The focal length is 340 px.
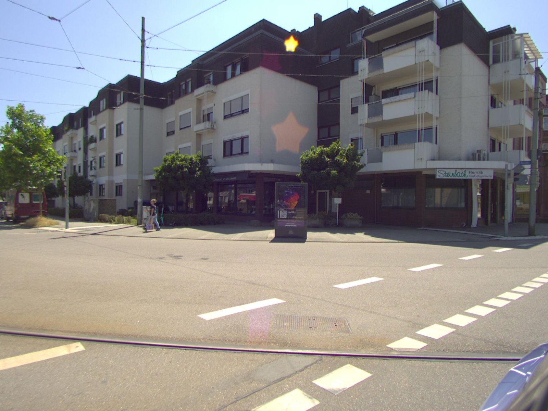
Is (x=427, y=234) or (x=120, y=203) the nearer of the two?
(x=427, y=234)

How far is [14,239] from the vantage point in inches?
500

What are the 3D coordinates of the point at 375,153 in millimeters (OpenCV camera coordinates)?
(6146, -3086, 21315)

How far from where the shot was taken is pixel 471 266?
8.78 m

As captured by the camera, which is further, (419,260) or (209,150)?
(209,150)

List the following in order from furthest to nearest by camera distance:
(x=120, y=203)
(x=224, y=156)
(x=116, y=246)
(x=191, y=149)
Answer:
1. (x=120, y=203)
2. (x=191, y=149)
3. (x=224, y=156)
4. (x=116, y=246)

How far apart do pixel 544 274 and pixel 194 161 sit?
16880mm

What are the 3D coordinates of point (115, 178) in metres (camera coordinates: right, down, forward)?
(-15.21, -2.49, 31.54)

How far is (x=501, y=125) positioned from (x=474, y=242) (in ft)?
41.1

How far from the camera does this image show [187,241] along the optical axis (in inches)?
522

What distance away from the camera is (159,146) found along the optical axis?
3193 centimetres

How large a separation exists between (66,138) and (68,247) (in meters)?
38.8

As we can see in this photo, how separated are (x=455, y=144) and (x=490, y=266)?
12.9m

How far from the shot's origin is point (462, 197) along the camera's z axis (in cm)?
2144

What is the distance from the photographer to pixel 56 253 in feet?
31.5

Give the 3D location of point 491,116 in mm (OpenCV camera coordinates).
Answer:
(14142, -5598, 23275)

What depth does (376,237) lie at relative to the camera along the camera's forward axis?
604 inches

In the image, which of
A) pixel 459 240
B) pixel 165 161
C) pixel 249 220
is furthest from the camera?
pixel 249 220

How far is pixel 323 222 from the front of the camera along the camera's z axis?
761 inches

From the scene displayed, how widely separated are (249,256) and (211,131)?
18.5 m

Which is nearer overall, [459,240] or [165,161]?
[459,240]

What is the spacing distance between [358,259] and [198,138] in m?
20.8

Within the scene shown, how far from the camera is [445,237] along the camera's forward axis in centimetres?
1605
